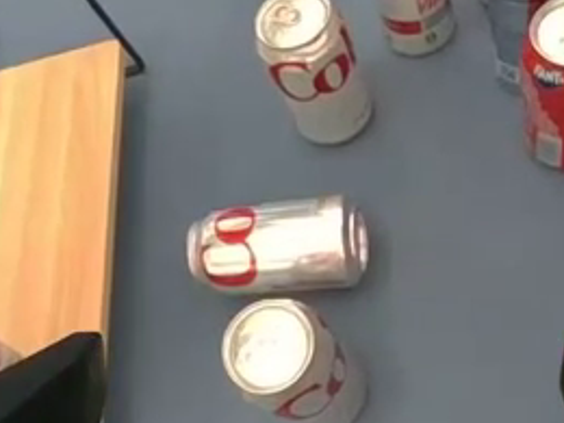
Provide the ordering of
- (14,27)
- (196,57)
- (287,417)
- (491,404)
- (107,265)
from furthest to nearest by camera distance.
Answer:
(14,27)
(196,57)
(107,265)
(491,404)
(287,417)

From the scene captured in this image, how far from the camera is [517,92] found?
21.95 inches

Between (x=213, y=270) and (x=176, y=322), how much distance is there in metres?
0.080

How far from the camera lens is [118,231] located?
616 millimetres

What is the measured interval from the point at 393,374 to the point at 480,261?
103mm

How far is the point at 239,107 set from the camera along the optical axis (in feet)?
2.091

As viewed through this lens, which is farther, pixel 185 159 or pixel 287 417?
pixel 185 159

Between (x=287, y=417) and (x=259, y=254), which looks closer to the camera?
(x=287, y=417)

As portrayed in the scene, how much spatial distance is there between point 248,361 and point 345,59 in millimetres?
238

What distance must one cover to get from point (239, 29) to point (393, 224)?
0.264 meters

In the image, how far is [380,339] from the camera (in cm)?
50.1

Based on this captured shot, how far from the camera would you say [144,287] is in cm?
58.1

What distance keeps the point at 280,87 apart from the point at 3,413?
1.554 ft

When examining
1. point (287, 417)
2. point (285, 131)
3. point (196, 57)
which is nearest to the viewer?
point (287, 417)

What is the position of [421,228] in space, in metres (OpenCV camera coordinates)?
(0.105, 0.014, 0.532)

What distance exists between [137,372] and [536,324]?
11.79 inches

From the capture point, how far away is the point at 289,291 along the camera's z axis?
1.761 ft

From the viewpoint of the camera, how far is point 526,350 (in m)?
0.469

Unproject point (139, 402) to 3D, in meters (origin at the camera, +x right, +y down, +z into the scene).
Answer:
(-0.110, 0.148, 0.533)

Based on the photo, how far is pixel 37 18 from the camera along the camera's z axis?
2.562 feet

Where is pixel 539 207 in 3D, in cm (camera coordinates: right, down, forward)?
(18.6, -0.3, 51.3)

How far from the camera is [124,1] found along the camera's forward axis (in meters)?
0.748

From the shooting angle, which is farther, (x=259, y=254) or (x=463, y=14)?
(x=463, y=14)
